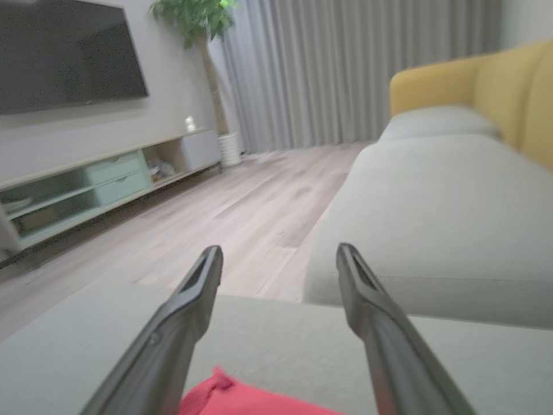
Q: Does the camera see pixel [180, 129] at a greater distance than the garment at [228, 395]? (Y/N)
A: Y
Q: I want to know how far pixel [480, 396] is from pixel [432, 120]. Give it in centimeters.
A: It's about 178.4cm.
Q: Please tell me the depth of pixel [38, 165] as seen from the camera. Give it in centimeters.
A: Roughly 188.3cm.
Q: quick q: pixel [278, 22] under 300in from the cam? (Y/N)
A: Y
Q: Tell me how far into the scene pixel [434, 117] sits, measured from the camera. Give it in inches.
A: It's 68.8in away.
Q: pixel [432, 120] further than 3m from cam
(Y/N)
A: N
